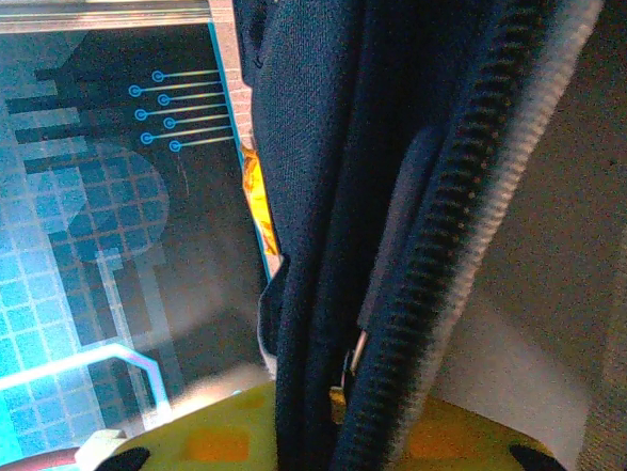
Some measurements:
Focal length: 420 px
Query: From the camera's point of view, how much farther is the spot at (15,232) than the spot at (290,414)?
Result: 52.9 centimeters
Query: Could you check if the spot at (202,464) is closer to the camera than 4.4 centimeters? Answer yes or no.
Result: no
Query: farther from camera: the spot at (255,455) than the spot at (231,137)? Answer yes or no.
Result: no
Query: depth of the spot at (344,96)
Result: 6.6 centimeters
Query: The spot at (89,46) — depth?
Result: 62.6 centimeters
